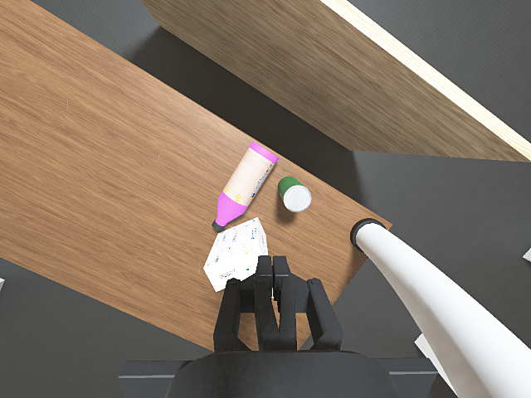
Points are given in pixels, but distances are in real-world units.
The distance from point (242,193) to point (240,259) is 14.3 cm.
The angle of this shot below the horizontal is 76 degrees.
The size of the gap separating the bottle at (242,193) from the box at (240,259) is 1.1 cm.
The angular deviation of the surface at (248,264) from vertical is 90 degrees.
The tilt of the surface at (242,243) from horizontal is 90 degrees.
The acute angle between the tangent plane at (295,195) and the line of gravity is 90 degrees.
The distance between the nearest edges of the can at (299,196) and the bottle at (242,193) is 3.4 cm.
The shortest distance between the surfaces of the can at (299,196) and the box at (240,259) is 8.1 cm.
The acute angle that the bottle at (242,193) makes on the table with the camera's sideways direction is 57 degrees.
